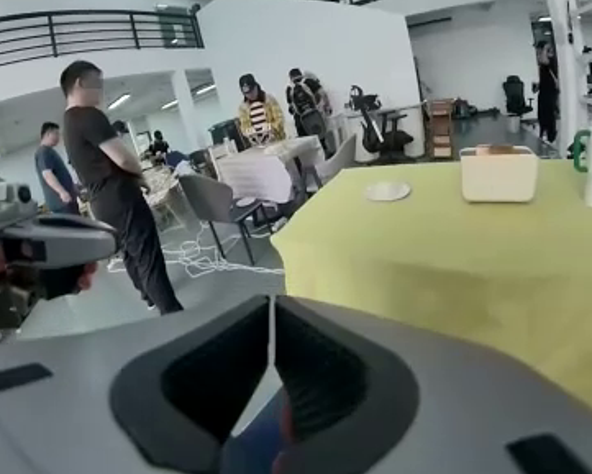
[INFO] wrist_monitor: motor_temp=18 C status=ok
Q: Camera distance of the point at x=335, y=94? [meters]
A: 3.62
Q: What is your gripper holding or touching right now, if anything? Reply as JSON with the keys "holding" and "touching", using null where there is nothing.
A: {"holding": null, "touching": null}
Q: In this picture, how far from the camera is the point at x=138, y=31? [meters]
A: 3.08
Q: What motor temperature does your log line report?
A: 18 C
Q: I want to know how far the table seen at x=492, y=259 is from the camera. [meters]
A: 0.46
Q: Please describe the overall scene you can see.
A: This is a large indoor workspace with white walls, where several people are standing around, some of them near tables further back. On the right is a table draped in a yellow-green cloth, with a white plate and a cream-coloured appliance that looks like a toaster on it. There are chairs and loose white cables on the grey floor, and a railing runs along the upper left.
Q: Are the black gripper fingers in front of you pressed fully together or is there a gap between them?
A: Nearly shut, with a narrow gap
